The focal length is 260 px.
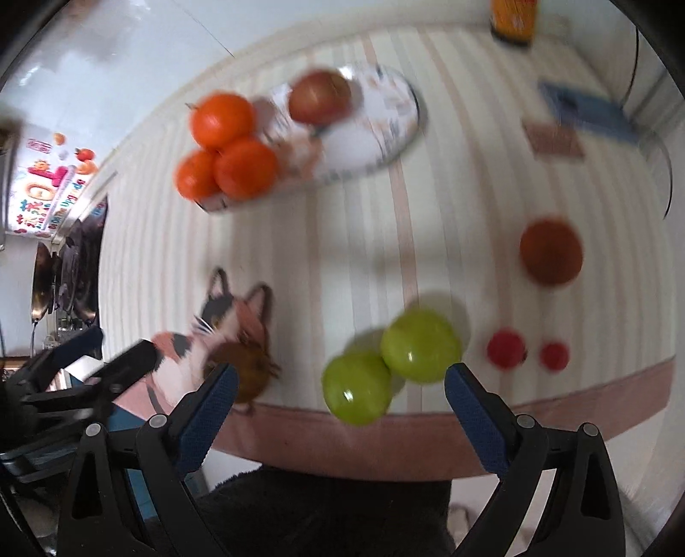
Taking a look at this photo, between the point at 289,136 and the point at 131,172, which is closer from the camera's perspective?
the point at 289,136

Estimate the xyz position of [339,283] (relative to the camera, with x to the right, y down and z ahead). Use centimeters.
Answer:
(-0.2, -0.7, 23.9)

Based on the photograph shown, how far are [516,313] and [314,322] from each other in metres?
0.183

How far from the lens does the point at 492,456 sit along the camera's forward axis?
0.061m

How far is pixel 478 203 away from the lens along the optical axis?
204mm

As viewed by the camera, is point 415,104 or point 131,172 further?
point 131,172

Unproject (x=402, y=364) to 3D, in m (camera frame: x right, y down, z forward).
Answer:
(0.042, 0.050, 0.173)

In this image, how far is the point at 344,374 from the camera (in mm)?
188

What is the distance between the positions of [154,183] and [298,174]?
1.039 feet

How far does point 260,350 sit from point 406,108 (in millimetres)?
277

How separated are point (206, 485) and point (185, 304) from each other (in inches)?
65.25

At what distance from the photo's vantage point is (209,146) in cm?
23.9

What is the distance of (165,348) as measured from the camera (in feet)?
1.030

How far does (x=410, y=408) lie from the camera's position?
0.212 meters

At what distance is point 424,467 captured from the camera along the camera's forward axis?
0.666 feet

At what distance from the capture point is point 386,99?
222mm

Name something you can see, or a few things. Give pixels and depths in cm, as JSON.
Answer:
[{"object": "oval white patterned plate", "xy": [385, 128], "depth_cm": 22.4}, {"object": "brown round fruit", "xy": [551, 252], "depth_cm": 14.5}]

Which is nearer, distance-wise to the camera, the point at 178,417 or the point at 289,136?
the point at 178,417
